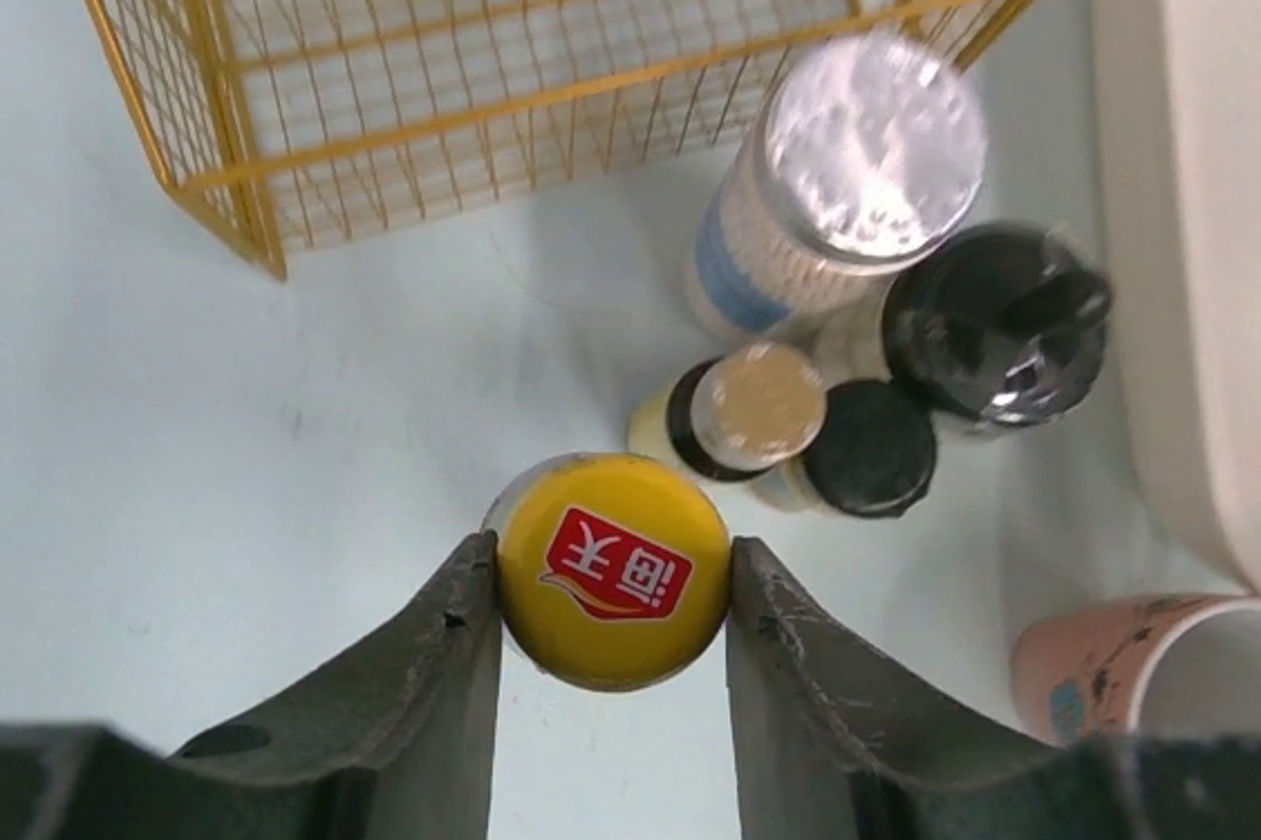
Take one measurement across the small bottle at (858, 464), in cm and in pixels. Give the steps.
Real size ≈ 4.0 cm
Opposite edges: (822, 509), (911, 402)
Size in the image = sqrt((911 - 822)^2 + (509 - 402)^2) = 139 px
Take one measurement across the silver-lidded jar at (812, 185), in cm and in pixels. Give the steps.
Real size ≈ 5.4 cm
Opposite edges: (741, 146), (927, 249)
Size in the image = sqrt((927 - 741)^2 + (249 - 146)^2) = 213 px
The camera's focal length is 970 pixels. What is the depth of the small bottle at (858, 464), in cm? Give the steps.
Depth = focal length * real size / size in the image = 970 * 4.0 / 139 = 27.9 cm
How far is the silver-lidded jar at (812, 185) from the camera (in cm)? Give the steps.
Depth = focal length * real size / size in the image = 970 * 5.4 / 213 = 24.6 cm
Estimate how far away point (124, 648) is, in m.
0.355
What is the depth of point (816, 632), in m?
0.102
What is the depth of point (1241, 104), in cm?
40.8
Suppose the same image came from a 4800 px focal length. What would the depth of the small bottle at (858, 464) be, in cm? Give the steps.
Depth = focal length * real size / size in the image = 4800 * 4.0 / 139 = 138.1 cm
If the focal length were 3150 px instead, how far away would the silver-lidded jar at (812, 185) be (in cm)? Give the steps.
Depth = focal length * real size / size in the image = 3150 * 5.4 / 213 = 79.9 cm
